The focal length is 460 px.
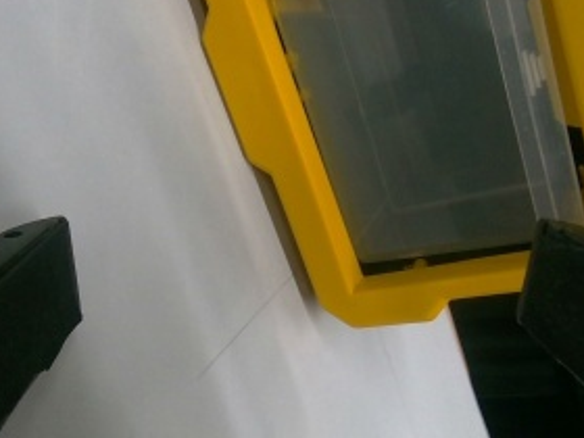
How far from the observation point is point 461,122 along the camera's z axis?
0.155m

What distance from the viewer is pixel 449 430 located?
13.10 inches

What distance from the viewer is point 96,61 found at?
0.124 m

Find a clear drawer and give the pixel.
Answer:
(424, 105)

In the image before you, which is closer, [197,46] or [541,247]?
[541,247]

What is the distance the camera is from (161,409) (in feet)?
0.390

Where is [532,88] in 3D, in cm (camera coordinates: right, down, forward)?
(6.9, -3.7, 13.4)

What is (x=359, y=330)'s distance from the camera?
0.777 ft

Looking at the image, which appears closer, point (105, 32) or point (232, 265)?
point (105, 32)

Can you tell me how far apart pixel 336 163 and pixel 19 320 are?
5.21 inches

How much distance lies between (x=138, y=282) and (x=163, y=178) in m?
0.034

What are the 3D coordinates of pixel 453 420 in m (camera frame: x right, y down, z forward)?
(0.120, 0.150, 0.346)

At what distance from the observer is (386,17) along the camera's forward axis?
153mm

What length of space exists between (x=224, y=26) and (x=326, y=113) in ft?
0.161

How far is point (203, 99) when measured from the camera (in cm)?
16.4

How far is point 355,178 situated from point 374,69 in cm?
4.0

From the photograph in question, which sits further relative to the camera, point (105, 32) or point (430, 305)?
point (430, 305)

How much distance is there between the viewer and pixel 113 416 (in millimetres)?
106
